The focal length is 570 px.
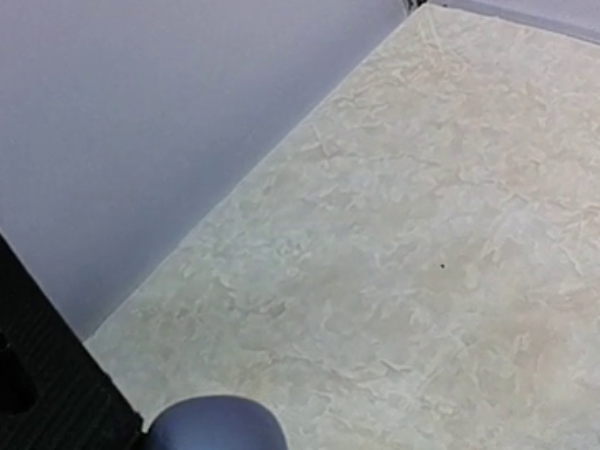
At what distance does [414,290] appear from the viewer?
0.49 metres

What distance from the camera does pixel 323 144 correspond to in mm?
661

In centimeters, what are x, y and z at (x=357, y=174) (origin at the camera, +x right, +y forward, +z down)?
(6.3, 60.7, -5.4)

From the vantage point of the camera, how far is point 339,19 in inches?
29.39

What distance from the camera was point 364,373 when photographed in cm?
46.2

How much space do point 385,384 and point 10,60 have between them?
46.6cm

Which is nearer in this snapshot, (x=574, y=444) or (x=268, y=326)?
(x=574, y=444)

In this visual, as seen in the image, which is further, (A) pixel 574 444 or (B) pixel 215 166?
(B) pixel 215 166

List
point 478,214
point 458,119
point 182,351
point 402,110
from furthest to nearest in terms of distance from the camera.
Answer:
point 402,110 → point 458,119 → point 182,351 → point 478,214

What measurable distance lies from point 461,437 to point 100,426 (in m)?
0.38

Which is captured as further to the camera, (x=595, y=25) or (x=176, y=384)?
(x=595, y=25)

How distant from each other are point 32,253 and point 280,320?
29.5 cm

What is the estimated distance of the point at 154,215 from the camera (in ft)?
2.22

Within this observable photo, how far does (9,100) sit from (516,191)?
19.89 inches

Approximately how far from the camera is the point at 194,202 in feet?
2.32

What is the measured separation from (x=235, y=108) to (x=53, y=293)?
31.9cm

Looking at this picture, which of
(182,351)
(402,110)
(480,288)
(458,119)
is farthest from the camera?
(402,110)

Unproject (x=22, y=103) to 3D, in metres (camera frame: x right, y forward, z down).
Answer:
(-0.280, 0.520, -0.128)

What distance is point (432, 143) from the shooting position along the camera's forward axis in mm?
592

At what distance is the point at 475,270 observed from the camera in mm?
479

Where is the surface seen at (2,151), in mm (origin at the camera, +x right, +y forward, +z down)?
(-305, 524, -80)

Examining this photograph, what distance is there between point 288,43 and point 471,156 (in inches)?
11.44

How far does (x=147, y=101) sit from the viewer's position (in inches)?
24.17
